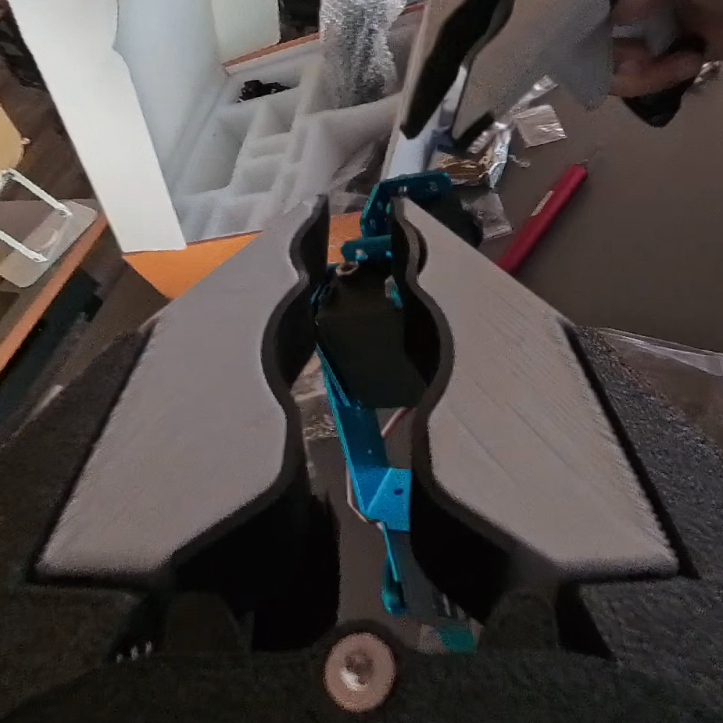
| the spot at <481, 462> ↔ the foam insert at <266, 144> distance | 65 cm |
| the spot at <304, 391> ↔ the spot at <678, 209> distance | 35 cm |
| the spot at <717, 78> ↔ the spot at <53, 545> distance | 67 cm |
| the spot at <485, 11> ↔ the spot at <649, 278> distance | 33 cm |
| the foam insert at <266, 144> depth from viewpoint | 67 cm |
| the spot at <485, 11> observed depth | 21 cm |
